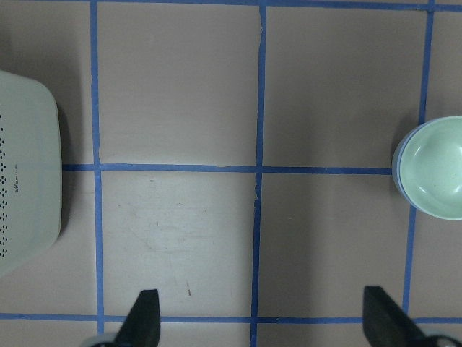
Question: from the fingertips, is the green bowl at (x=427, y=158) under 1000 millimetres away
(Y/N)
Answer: Y.

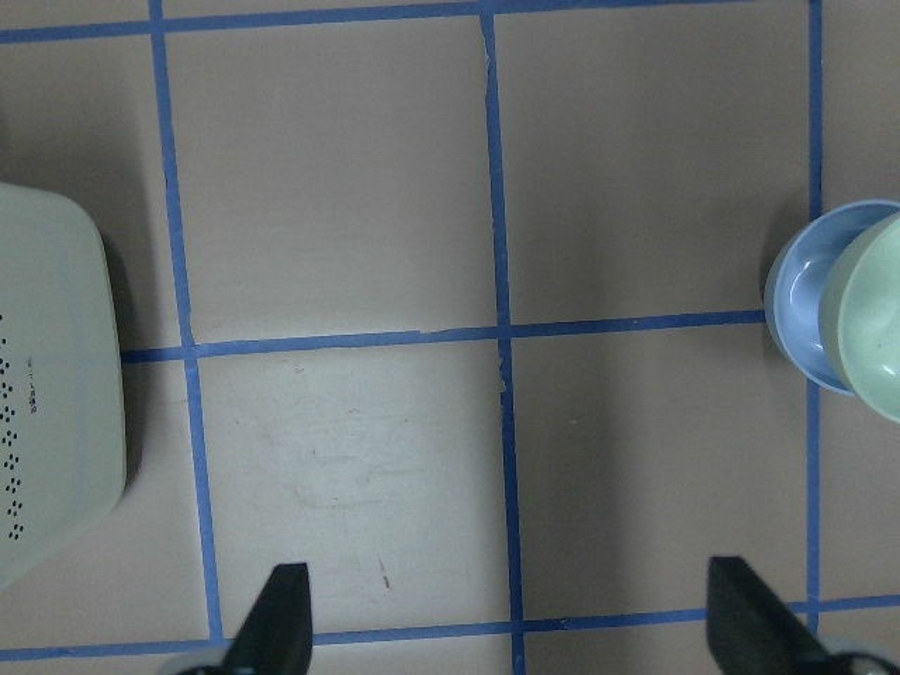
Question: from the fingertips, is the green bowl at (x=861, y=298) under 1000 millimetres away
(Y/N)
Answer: Y.

